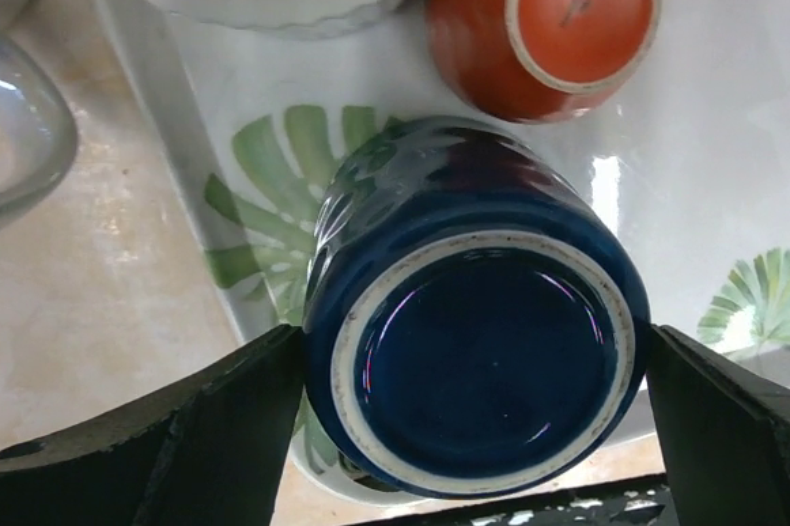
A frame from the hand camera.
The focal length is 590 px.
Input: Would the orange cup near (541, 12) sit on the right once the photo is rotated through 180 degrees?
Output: no
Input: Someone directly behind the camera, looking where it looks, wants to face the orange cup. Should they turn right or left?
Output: right
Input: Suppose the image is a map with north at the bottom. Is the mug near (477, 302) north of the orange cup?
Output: yes
